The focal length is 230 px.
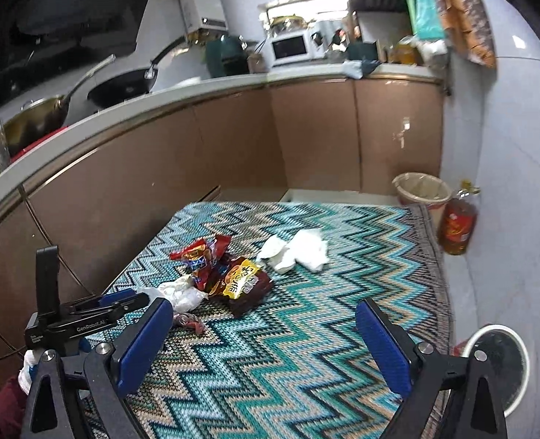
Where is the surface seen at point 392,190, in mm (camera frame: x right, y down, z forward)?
(677, -173, 1122)

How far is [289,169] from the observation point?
1.336m

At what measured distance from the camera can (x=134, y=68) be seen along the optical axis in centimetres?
87.2

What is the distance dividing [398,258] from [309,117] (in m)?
0.988

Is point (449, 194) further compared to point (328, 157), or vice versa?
point (328, 157)

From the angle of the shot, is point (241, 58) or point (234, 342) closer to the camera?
point (234, 342)

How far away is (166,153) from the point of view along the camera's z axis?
59.1 cm

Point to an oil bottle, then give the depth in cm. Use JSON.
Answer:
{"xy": [456, 227], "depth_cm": 74.4}

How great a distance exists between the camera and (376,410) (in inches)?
5.75

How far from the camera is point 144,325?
0.264 ft

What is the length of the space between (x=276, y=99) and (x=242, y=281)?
1.100 metres

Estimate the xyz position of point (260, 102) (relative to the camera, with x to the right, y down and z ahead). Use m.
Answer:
(-0.042, -0.592, 1.034)

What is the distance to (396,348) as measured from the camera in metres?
0.067

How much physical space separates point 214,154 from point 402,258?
2.271ft

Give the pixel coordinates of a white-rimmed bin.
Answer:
(495, 363)

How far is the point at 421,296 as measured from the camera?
0.794 feet

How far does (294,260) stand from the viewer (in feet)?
1.095

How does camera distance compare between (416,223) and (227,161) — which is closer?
(416,223)

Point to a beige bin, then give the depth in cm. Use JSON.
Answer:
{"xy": [420, 190], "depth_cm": 91.5}

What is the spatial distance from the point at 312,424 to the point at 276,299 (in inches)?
6.95
